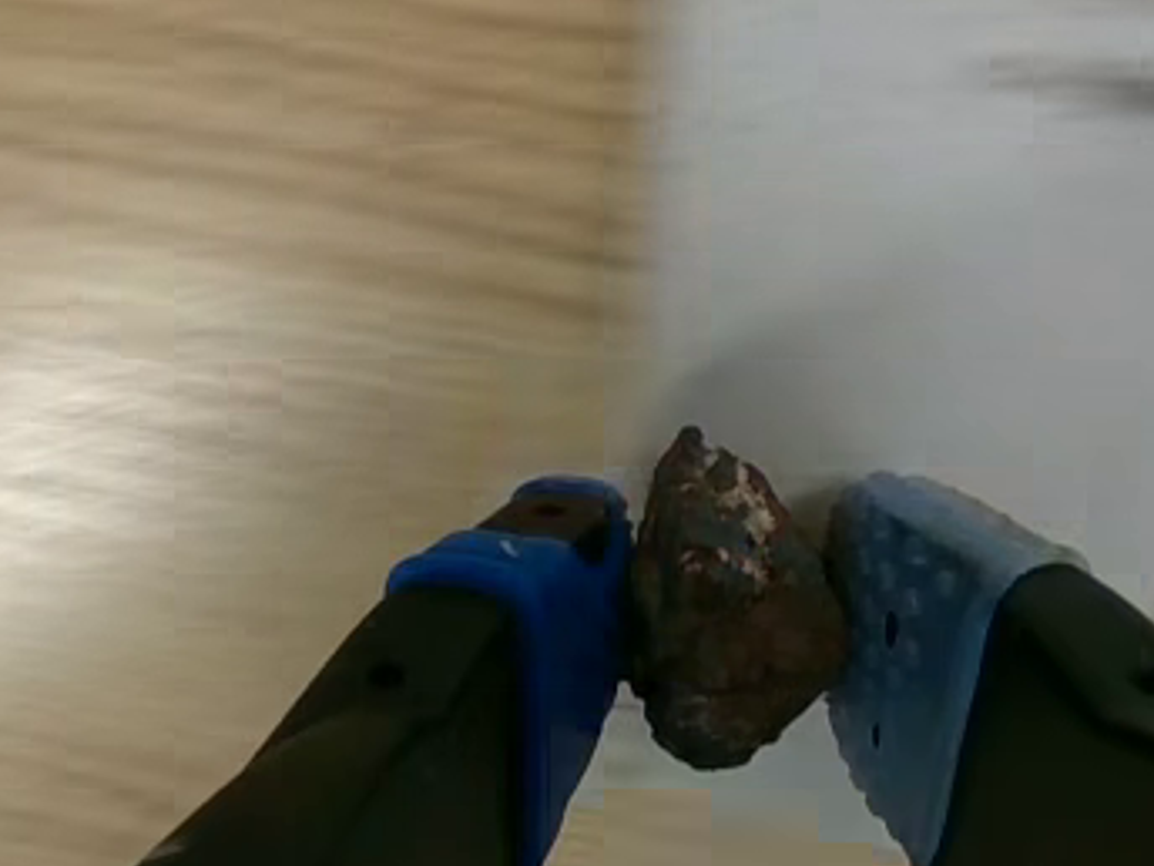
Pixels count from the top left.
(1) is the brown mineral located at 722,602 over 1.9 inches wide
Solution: no
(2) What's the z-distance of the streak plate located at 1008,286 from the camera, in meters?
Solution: 0.105 meters.
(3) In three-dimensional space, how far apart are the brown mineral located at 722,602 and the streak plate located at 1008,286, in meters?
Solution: Looks like 0.040 meters.
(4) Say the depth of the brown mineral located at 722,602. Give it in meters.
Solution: Close to 0.126 meters.
